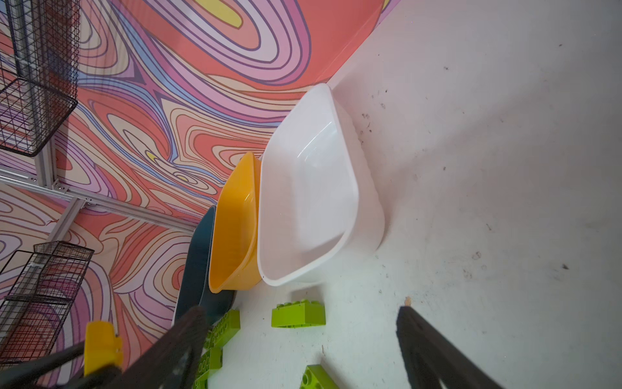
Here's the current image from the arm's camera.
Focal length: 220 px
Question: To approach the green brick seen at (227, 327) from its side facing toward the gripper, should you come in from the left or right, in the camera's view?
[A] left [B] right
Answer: [B]

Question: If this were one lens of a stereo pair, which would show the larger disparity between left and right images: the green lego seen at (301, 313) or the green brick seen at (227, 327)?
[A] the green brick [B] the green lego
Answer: [B]

